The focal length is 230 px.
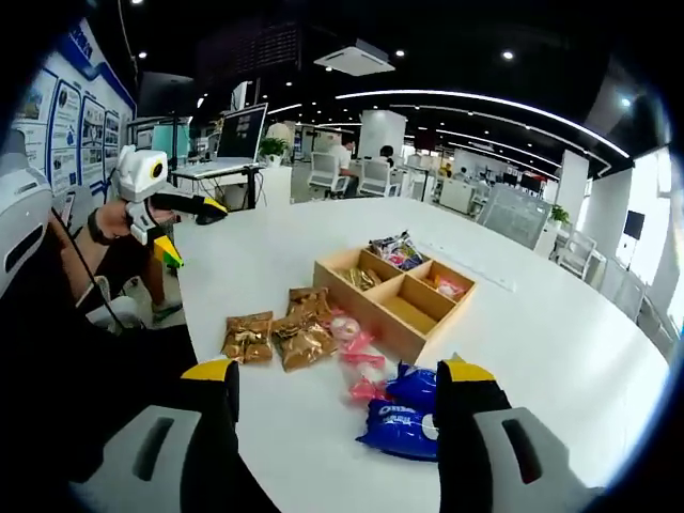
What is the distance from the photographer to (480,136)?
173.93 inches

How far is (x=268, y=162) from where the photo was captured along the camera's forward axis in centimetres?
201.0

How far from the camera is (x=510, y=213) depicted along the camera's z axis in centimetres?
104.8

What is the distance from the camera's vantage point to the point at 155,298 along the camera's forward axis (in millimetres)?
1014

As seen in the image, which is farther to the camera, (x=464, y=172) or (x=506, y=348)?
(x=464, y=172)

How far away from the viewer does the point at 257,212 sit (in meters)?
0.686

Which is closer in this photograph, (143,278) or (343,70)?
(143,278)

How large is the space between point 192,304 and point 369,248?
0.319 metres

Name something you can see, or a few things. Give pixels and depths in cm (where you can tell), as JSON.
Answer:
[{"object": "pink candy sachets", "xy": [358, 358], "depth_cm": 23.9}, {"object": "wooden four-compartment tray", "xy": [406, 299], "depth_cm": 34.6}, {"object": "white oval table", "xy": [599, 353]}, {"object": "brown foil nut packets", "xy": [280, 337], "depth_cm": 24.7}]

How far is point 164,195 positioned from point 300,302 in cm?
27.8

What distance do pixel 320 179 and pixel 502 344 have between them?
3.348m

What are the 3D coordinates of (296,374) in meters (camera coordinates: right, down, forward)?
(-0.044, 0.122, 0.217)

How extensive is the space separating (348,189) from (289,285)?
346.4 cm

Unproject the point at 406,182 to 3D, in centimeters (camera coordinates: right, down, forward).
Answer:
(111.4, -126.9, 336.5)

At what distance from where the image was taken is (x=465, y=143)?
4.691 m

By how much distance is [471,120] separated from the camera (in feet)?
13.590

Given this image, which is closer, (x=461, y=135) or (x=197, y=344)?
(x=197, y=344)

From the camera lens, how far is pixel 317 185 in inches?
129.72
